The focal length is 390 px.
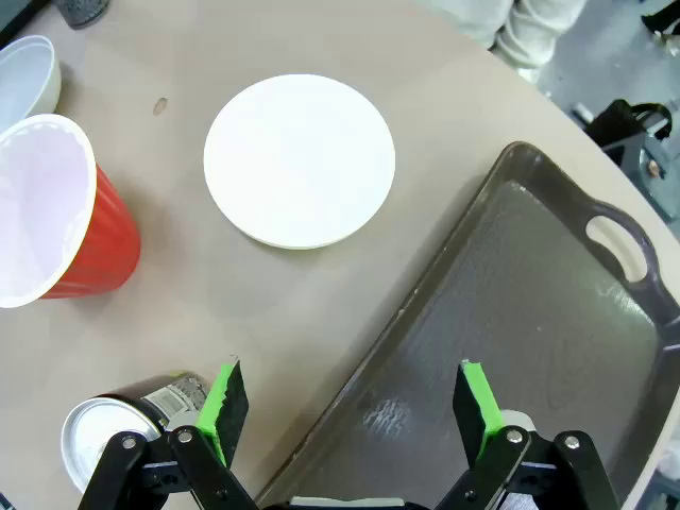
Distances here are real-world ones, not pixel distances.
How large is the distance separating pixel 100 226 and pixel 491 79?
324 millimetres

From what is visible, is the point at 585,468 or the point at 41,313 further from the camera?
the point at 41,313

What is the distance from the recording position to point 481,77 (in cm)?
30.3

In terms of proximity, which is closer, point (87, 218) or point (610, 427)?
point (87, 218)

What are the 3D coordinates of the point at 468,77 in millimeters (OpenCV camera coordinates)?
(108, -164, 301)

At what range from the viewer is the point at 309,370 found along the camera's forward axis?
0.243 meters

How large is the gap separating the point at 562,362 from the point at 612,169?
19.9 cm

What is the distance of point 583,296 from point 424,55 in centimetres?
24.5

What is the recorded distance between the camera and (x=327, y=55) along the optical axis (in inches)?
11.27

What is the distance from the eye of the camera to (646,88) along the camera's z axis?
149.8cm

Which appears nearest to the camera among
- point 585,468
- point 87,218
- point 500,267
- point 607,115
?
point 585,468

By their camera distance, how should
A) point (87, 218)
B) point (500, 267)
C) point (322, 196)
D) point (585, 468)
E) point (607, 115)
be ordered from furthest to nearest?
point (607, 115) > point (500, 267) > point (322, 196) > point (87, 218) > point (585, 468)

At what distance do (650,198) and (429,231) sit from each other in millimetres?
1002

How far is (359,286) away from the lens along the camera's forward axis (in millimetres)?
257

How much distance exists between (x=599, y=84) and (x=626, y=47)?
0.572 meters

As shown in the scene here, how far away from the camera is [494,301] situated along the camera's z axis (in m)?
0.264

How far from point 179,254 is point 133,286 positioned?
4.0 cm

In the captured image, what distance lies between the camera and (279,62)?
11.01 inches

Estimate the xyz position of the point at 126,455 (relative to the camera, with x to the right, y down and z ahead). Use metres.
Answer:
(-0.055, 0.048, 0.078)

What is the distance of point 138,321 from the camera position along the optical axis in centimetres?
23.4

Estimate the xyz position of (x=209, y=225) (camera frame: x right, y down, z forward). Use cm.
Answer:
(-9.2, -2.6, 25.1)

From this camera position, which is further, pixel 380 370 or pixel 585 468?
pixel 380 370

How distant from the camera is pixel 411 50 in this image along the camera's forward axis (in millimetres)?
298
